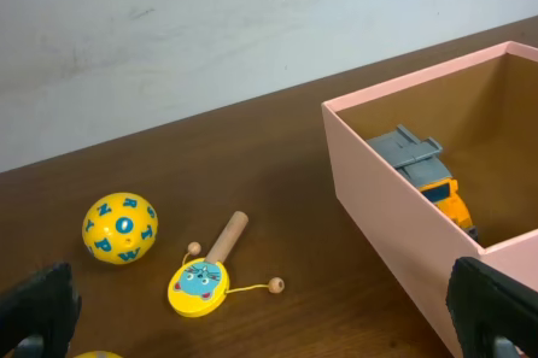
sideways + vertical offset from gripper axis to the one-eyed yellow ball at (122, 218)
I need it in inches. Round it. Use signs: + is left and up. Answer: +5, -5
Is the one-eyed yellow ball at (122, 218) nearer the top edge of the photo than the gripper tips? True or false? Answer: true
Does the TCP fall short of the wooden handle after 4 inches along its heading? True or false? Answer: true
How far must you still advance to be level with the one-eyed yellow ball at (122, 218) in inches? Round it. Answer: 8
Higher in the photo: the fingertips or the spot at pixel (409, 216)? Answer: the spot at pixel (409, 216)
